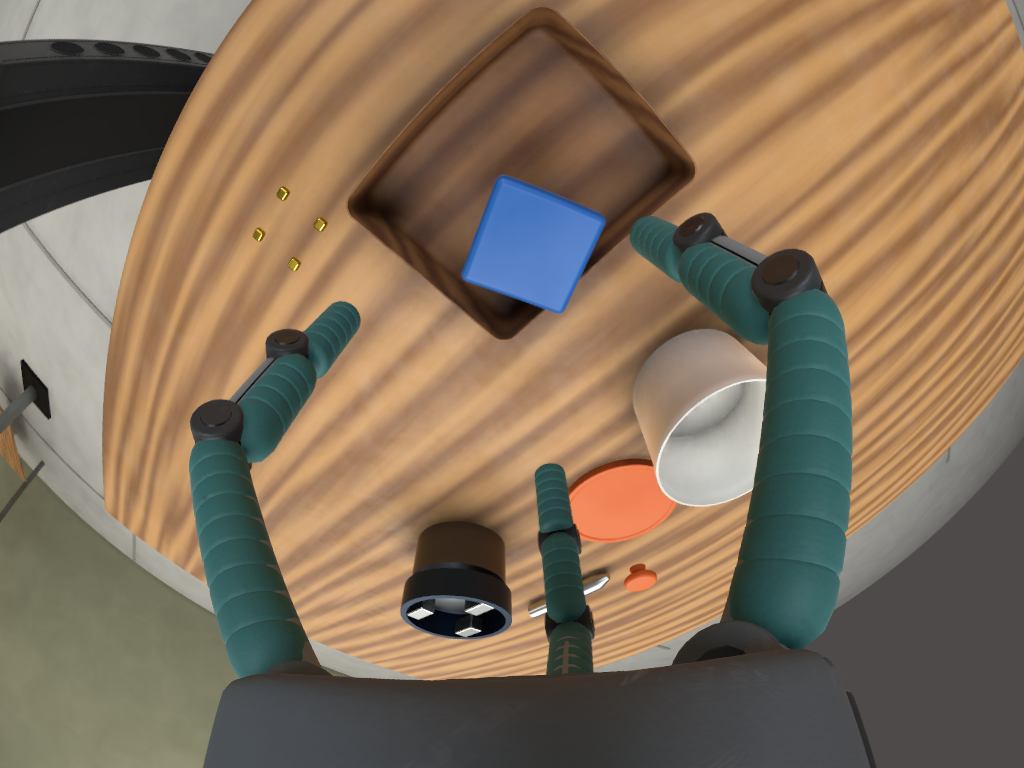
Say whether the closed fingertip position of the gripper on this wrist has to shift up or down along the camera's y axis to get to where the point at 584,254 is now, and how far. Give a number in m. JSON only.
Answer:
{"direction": "up", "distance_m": 0.054}

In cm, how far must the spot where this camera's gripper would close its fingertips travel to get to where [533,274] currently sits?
5.9

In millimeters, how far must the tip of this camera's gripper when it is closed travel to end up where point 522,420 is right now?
174

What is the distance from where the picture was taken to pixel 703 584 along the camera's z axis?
0.517 m

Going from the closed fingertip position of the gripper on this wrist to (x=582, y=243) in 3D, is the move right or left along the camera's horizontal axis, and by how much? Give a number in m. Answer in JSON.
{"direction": "right", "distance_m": 0.036}

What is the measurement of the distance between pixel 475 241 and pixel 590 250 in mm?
59

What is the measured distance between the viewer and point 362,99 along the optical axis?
0.652 feet

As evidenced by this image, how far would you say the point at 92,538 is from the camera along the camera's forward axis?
2.006 metres

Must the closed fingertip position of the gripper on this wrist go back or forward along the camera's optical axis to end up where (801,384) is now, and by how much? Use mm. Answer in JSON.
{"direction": "back", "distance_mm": 117}

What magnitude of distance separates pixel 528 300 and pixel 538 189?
0.195 ft

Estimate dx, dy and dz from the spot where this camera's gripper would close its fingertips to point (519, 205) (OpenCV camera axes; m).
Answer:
(0.003, -0.075, 0.018)

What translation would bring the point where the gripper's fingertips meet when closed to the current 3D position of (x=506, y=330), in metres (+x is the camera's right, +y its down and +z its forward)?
(-0.004, -0.021, 0.090)

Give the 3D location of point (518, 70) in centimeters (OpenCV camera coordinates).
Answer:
(0.4, -18.9, 19.2)

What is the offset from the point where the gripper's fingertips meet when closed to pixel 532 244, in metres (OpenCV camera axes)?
(0.010, -0.058, 0.029)

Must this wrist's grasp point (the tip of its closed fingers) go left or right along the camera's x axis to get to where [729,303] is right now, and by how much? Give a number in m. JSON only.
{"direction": "right", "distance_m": 0.046}

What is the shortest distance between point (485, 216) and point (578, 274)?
2.24 inches

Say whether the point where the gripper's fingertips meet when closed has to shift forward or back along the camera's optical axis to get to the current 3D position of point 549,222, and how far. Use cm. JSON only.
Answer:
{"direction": "forward", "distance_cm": 2.3}

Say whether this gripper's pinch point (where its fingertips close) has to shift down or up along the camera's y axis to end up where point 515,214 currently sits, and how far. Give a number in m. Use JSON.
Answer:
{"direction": "up", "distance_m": 0.071}

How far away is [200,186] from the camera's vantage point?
0.707ft

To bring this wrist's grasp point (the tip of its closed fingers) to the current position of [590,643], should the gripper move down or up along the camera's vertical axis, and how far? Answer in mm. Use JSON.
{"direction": "down", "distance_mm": 107}
